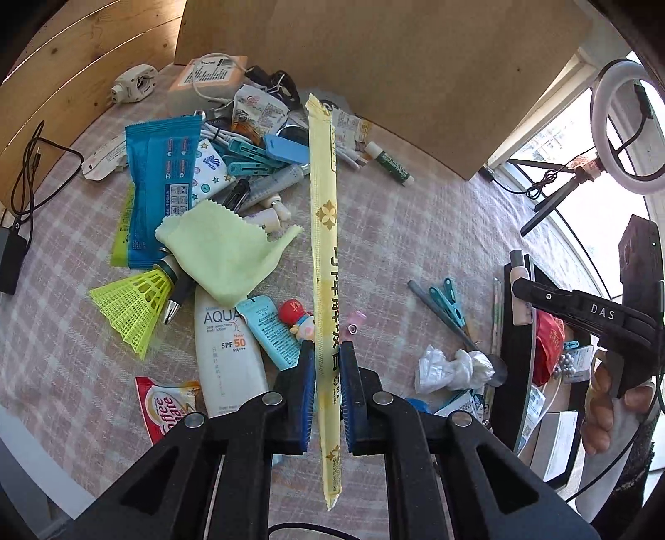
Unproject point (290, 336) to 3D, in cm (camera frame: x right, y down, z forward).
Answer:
(-2.8, 4.1, 18.5)

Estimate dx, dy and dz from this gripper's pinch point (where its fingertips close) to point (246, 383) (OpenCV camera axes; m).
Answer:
(-0.053, 0.031, 0.021)

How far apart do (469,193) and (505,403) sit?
299 millimetres

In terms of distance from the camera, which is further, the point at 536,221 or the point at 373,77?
the point at 536,221

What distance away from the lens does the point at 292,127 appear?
234 millimetres

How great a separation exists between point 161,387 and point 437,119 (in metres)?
0.43

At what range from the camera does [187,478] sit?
0.133 feet

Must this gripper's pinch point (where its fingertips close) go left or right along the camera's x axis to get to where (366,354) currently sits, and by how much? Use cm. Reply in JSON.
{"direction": "right", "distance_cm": 3.2}

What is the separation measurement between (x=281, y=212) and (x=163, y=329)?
0.457ft

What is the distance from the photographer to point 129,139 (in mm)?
128

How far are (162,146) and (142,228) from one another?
0.218ft

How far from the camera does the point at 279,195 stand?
0.759 ft

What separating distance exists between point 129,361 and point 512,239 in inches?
20.28

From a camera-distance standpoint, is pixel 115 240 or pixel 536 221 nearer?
pixel 115 240

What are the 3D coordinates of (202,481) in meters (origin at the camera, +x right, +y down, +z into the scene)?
(-0.033, 0.052, 0.046)

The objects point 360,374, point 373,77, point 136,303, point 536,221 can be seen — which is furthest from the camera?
point 536,221

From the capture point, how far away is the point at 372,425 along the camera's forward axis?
6.8 cm

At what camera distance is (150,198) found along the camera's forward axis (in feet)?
0.51

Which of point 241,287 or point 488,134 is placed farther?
point 488,134

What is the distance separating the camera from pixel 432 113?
27.4 centimetres

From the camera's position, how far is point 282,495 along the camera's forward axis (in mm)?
150

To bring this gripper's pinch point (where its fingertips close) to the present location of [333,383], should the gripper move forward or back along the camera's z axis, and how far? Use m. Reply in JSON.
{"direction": "back", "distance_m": 0.022}

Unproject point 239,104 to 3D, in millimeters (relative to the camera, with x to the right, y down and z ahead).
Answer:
(-88, -176, 197)

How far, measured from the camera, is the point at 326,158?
0.09 m

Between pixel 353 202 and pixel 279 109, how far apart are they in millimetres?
127

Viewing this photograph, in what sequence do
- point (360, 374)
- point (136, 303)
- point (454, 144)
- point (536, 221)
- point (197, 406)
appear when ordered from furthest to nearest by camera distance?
1. point (536, 221)
2. point (454, 144)
3. point (197, 406)
4. point (136, 303)
5. point (360, 374)

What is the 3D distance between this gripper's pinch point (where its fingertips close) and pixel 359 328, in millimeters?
88
